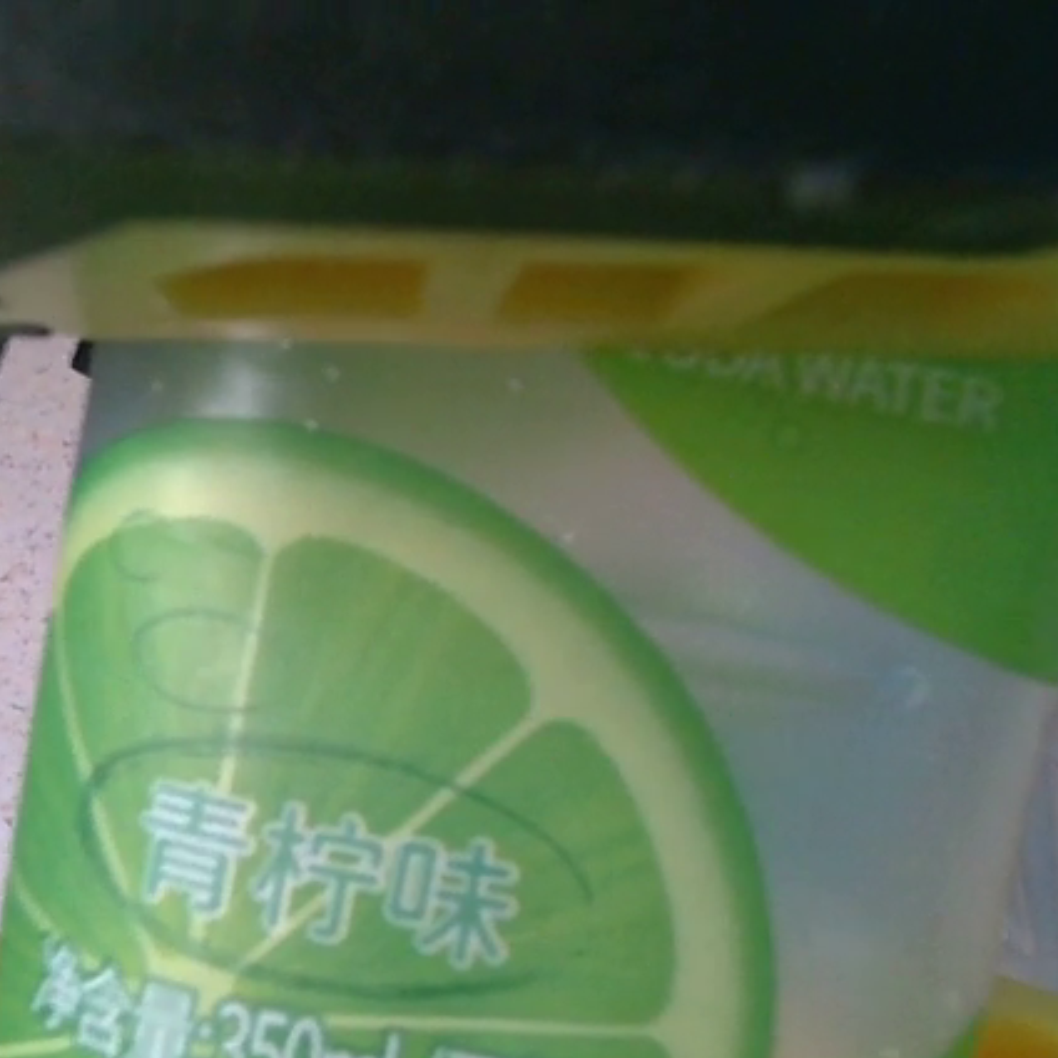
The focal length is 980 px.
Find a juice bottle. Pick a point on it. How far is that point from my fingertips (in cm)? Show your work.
Where the fingertips would meet: pixel (428, 969), depth ≈ 9.3 cm
Juice bottle: pixel (536, 733), depth ≈ 4.8 cm
Forward = object depth - fingertip depth = 4.8 - 9.3 = -4.5 cm
Right of the fingertips ≈ 0.5 cm
Down from the fingertips ≈ -2.8 cm
Distance = sqrt(forward^2 + right^2 + down^2) = sqrt((-4.5)^2 + 0.5^2 + (-2.8)^2) = 5.3 cm
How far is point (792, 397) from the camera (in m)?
0.047
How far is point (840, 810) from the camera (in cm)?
4.9
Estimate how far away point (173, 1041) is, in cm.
4.9
